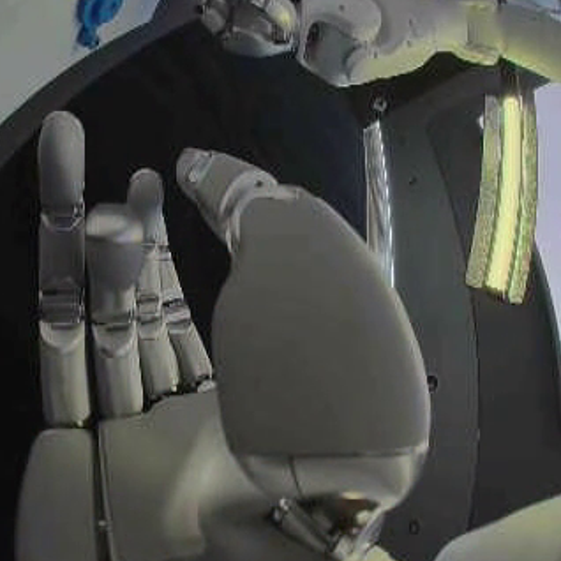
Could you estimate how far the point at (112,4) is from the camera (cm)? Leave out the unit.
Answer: 12.8
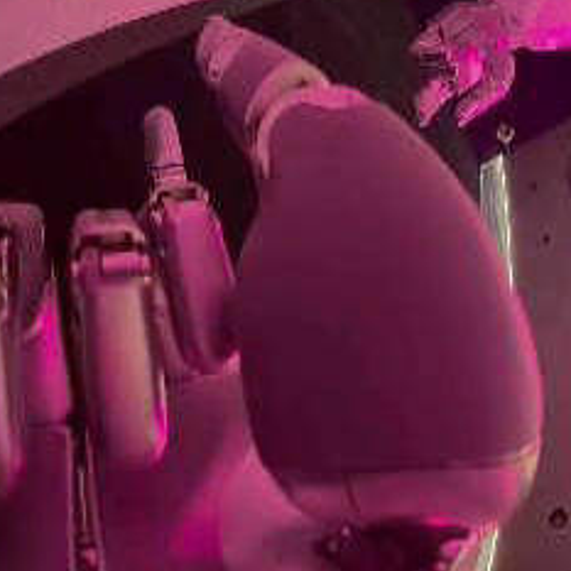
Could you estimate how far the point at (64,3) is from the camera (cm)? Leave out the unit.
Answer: 12.9
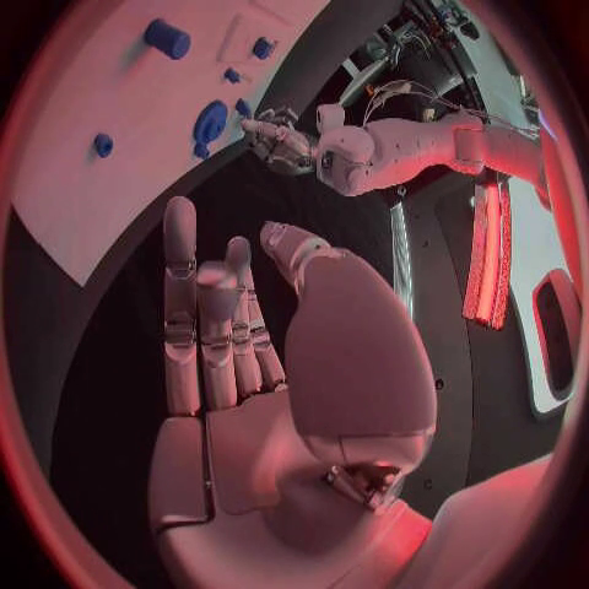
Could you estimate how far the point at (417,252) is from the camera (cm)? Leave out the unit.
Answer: 154.3
